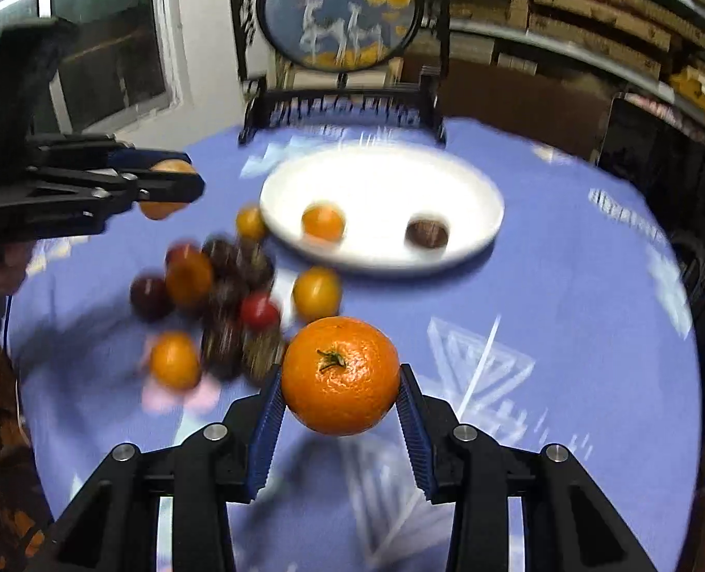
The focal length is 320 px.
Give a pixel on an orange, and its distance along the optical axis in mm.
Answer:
(340, 375), 100 mm

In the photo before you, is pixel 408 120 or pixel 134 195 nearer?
pixel 134 195

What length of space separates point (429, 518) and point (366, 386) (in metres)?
0.10

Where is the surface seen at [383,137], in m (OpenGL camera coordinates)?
(0.059, 0.278, -0.548)

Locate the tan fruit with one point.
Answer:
[162,209]

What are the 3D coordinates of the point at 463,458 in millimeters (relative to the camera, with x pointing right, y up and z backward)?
(28, -42, -67)

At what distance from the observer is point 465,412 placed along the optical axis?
182 millimetres

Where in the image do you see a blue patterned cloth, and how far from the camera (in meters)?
[572,302], 0.242 meters

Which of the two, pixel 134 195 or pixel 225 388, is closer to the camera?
pixel 134 195

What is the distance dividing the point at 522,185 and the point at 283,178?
335 millimetres

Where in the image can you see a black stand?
[340,8]

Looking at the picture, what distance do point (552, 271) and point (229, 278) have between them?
305 millimetres

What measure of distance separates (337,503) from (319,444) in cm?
3.8

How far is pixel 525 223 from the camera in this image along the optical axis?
0.33 m

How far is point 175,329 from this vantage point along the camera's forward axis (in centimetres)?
22.9

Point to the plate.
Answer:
(474, 198)

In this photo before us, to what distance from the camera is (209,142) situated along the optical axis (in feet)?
1.86

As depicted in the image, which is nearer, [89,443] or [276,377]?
[276,377]

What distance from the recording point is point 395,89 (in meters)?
0.52

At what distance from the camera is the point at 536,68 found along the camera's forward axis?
33.24 inches

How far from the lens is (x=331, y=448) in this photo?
0.17m

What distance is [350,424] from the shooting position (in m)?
0.10
